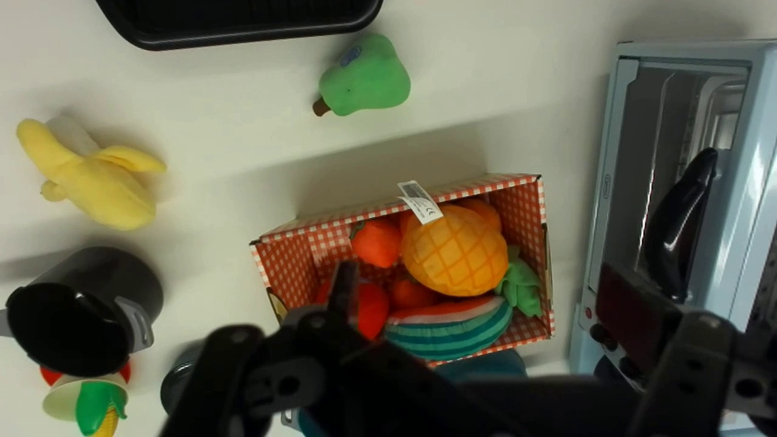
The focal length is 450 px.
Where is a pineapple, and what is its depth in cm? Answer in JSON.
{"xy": [454, 247], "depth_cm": 37.4}
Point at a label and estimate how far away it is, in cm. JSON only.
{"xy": [416, 198], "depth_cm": 36.7}
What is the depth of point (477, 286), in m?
0.392
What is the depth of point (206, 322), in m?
0.529
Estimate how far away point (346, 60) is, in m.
0.391
